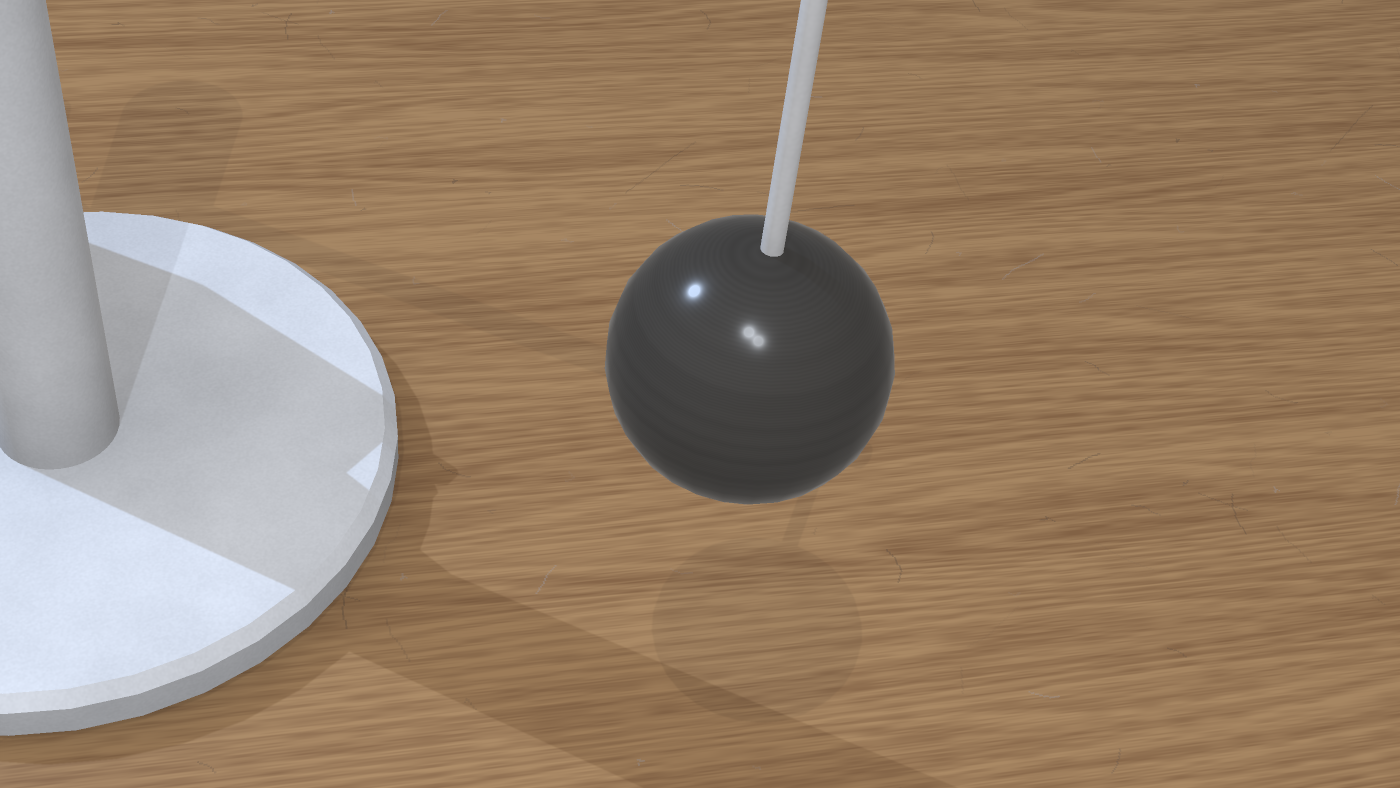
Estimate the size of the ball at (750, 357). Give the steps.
True size ≈ 4.1 cm
Edge pixels: (750, 214), (750, 503)
Size in the image = 503 − 214 = 289 px
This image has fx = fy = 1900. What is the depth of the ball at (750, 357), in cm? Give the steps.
Distance = focal length × true size / size in the image = 1900 × 4.1 / 289 = 27.0 cm
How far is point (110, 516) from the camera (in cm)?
42.9
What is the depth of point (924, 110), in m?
0.586
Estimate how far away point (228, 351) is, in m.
0.467
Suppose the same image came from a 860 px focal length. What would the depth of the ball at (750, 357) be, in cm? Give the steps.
Distance = focal length × true size / size in the image = 860 × 4.1 / 289 = 12.2 cm
